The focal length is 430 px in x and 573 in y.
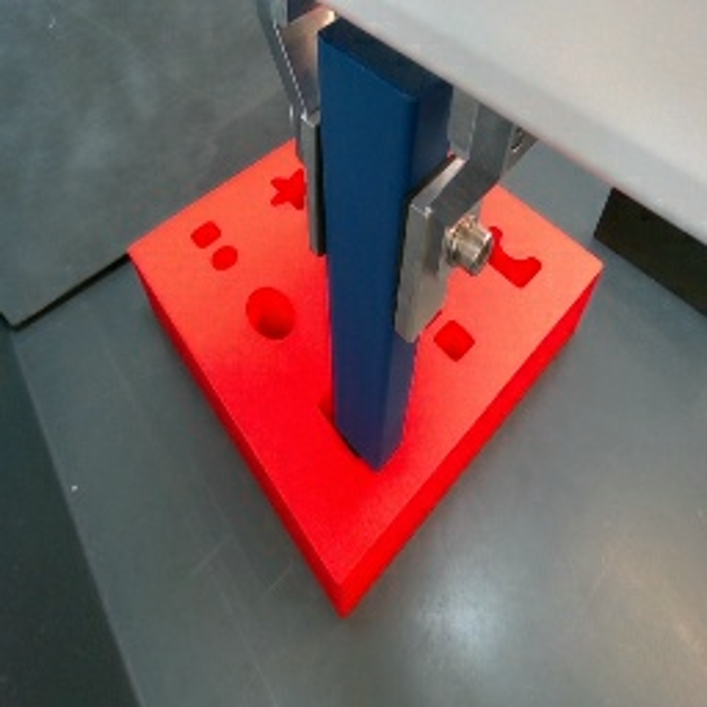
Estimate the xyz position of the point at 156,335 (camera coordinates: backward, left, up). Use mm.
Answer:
(-328, 144, 12)

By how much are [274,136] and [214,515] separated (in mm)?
279

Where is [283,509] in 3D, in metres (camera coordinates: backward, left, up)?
(-0.227, 0.033, -0.060)

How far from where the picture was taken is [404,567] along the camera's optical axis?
24.2 cm

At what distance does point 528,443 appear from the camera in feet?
0.903

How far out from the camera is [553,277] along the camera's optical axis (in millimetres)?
274

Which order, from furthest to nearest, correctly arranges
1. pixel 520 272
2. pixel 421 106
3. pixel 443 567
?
pixel 520 272 > pixel 443 567 > pixel 421 106

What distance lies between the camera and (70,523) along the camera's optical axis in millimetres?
257

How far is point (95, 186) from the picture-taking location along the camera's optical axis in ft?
1.147

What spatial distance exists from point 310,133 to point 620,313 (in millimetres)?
293

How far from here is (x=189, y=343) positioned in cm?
25.9

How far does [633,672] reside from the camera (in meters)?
0.214

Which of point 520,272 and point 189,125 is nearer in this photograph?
point 520,272

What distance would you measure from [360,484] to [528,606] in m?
0.107

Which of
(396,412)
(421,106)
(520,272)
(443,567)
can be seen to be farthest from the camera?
(520,272)

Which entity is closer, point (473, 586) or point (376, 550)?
point (376, 550)

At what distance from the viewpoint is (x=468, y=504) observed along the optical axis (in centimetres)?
25.8

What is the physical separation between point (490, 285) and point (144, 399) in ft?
0.786

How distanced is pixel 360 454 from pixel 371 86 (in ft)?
0.465

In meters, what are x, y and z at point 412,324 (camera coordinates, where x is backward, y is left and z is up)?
(-0.139, -0.022, 0.008)

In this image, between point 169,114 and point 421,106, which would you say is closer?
point 421,106

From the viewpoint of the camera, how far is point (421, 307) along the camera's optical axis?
0.444 ft

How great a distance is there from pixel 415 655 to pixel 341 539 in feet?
0.219
